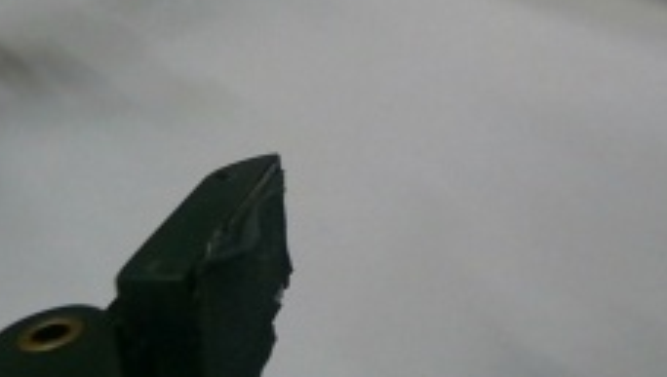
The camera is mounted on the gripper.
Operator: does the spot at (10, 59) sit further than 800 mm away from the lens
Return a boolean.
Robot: false
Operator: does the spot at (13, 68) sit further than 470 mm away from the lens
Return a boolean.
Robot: false
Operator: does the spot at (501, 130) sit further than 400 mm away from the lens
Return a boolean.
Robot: false
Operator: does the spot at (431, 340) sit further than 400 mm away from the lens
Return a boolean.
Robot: false
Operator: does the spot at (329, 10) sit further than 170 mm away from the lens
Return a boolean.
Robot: true
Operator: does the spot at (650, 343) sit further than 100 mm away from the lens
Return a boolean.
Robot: true
